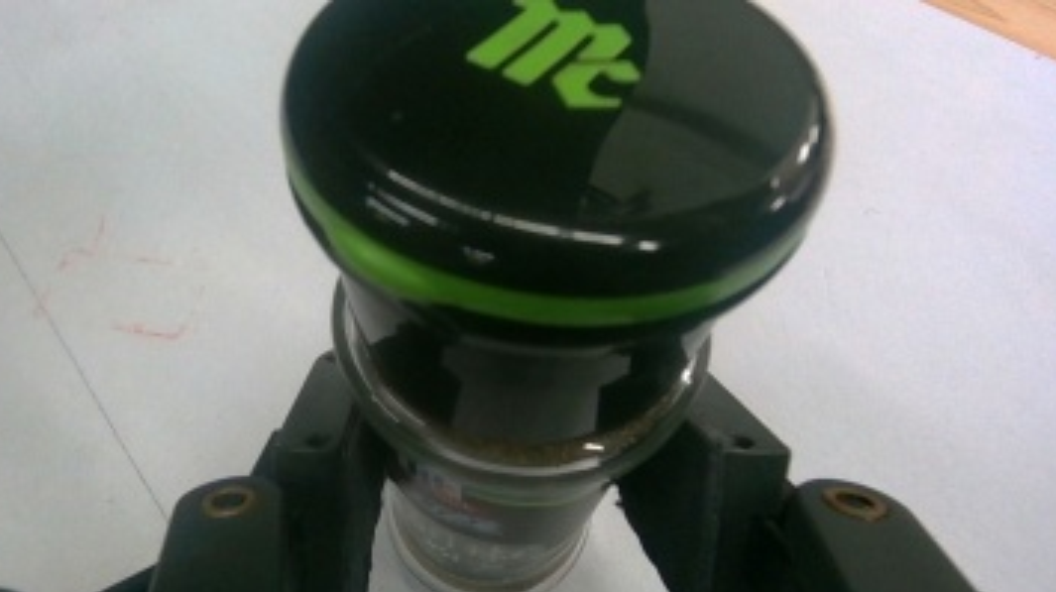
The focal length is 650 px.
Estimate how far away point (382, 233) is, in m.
0.04
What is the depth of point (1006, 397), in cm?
15.1
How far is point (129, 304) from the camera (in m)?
0.17
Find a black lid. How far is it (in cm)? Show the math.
Pixel: (560, 156)
Edge pixels: (290, 163), (825, 163)
Apparent size = 825 − 290 = 535 px
True size ≈ 3.5 cm
Depth = focal length × true size / apparent size = 650 × 3.5 / 535 = 4.3 cm
